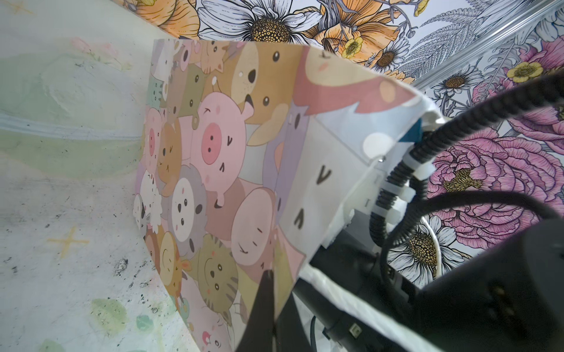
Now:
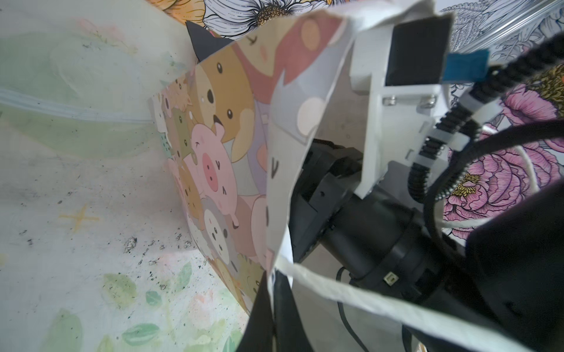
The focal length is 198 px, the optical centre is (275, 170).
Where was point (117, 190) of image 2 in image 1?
[107, 210]
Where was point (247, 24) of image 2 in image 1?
[241, 36]
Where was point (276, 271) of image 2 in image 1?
moved
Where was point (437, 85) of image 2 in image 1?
moved
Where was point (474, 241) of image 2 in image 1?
moved
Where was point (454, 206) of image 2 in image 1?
[457, 212]
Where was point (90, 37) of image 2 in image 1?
[82, 55]
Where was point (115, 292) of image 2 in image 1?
[104, 318]
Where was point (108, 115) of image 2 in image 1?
[100, 134]
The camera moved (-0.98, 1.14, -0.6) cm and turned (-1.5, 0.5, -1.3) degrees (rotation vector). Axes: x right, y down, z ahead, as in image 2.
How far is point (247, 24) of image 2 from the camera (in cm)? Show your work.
Match in image 1: (241, 36)
Lens distortion: small, but non-square pixels can throw off triangulation
Estimated depth ≈ 49.8 cm
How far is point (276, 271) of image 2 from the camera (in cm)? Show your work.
Match in image 1: it moved, so can't triangulate
Estimated depth ≈ 9.1 cm
